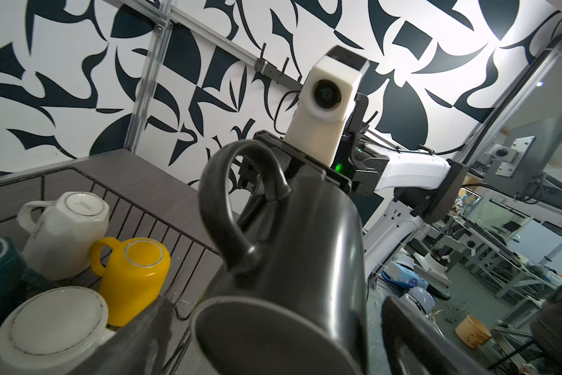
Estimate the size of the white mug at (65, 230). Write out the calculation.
True span ≈ 12.1 cm
Edges: (60, 196), (72, 276)
Span in the image = √((72 − 60)² + (276 − 196)²) = 81 px
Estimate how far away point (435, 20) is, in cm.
61.2
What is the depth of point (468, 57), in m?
0.627
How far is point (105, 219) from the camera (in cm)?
32.9
